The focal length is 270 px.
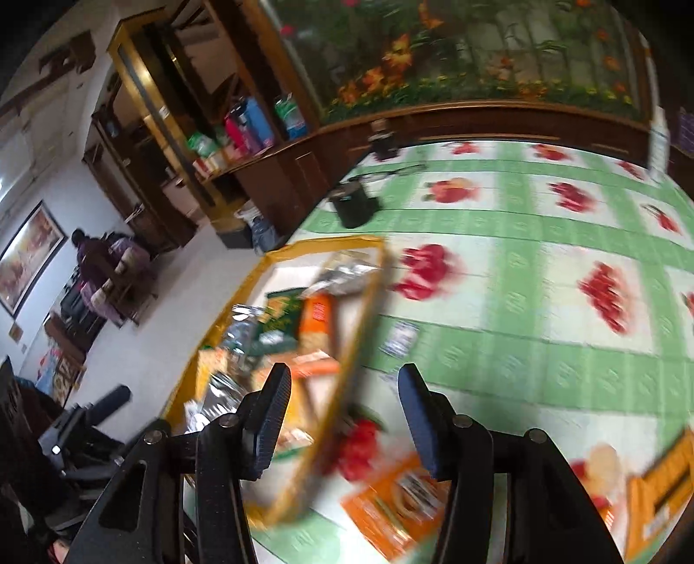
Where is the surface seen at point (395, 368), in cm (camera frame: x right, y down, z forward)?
(4.6, 6.1, 22.4)

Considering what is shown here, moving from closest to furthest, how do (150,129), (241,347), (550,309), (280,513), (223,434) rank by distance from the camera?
(223,434), (280,513), (550,309), (241,347), (150,129)

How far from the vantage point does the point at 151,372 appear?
163.5cm

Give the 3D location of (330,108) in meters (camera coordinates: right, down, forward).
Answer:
(-0.066, -1.027, 1.171)

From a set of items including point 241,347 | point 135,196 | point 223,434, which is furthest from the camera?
point 135,196

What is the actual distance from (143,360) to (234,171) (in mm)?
1736

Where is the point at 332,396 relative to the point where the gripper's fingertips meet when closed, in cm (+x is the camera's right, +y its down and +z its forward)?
(-0.8, 3.1, 4.7)

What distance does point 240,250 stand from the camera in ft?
7.459

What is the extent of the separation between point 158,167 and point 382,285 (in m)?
4.668

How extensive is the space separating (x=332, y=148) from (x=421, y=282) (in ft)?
4.320

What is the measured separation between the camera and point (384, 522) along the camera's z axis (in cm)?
13.3

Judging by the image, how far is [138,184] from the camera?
7.912 ft

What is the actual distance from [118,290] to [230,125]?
2.027 m

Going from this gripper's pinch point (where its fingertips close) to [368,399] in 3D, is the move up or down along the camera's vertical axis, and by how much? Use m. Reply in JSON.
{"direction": "down", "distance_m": 0.048}

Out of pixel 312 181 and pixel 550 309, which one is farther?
pixel 312 181

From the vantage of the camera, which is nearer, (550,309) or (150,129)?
(550,309)

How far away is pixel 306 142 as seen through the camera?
1286 mm

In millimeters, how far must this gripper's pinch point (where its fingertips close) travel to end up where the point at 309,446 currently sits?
71

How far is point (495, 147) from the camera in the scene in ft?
1.412

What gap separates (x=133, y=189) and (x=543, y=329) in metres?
3.928

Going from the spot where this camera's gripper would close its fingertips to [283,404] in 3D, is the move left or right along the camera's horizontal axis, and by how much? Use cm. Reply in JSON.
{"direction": "left", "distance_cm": 2.6}

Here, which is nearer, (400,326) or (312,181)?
(400,326)

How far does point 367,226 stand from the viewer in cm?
38.5

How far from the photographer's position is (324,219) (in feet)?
1.441

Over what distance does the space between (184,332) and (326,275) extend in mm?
1957

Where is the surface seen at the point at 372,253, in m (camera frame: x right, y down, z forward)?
(0.032, -0.050, 0.286)

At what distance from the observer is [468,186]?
1.204ft
